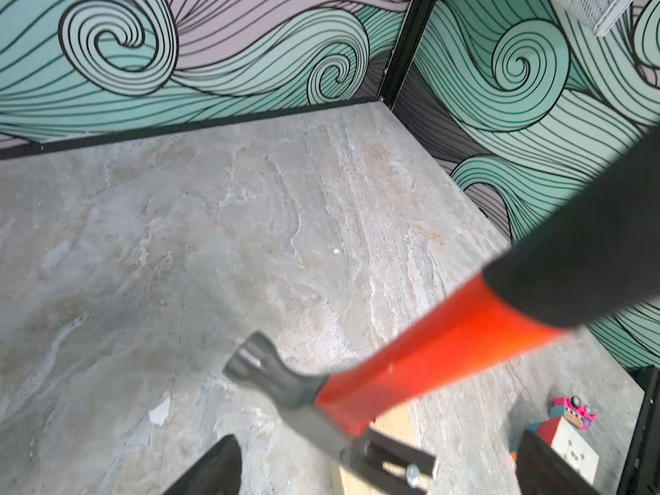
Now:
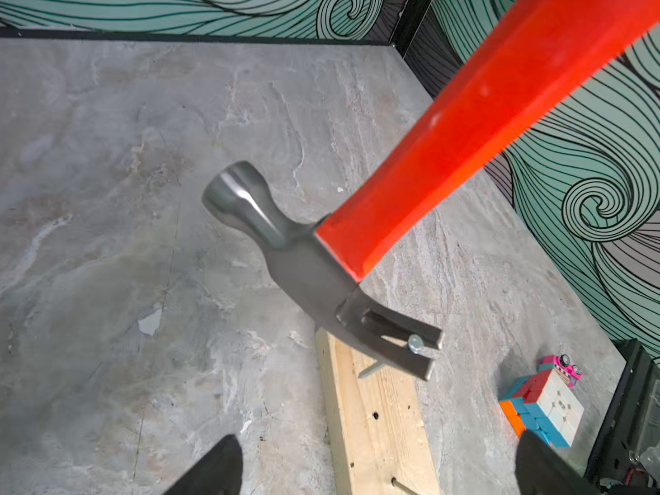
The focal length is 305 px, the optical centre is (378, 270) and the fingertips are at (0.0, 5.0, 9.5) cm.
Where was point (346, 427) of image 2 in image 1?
out of view
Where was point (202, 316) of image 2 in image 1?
[208, 399]
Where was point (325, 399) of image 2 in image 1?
[331, 473]
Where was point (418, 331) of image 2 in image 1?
[415, 460]
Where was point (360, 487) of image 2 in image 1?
out of view
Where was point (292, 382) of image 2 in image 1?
[298, 457]
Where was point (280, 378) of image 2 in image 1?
[286, 454]
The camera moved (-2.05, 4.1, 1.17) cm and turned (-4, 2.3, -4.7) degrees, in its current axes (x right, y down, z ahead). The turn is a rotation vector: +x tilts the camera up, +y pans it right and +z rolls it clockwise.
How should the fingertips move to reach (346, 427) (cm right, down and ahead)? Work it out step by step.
Same point in image 1: out of view, so can't triangulate
Estimated depth ≈ 24.7 cm
Right of the camera ≈ -2.6 cm
Down from the camera ≈ 11.9 cm
From the fingertips = (right, down, depth) − fingertips = (-2.6, 11.9, 24.7) − (0.0, 5.0, 9.5) = (-2.6, 6.9, 15.2) cm
Would the fingertips close on that exact spot? no
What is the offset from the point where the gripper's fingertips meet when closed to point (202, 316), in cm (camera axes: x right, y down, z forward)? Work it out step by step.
Same point in image 1: (208, 399)
Lens distortion: small, but non-square pixels can throw off triangulation
Estimated depth ≈ 27.3 cm
Right of the camera ≈ -15.7 cm
Down from the camera ≈ 3.9 cm
From the fingertips = (right, down, depth) − fingertips = (-15.7, 3.9, 27.3) − (0.0, 5.0, 9.5) = (-15.7, -1.1, 17.8) cm
Would the fingertips close on that exact spot? no
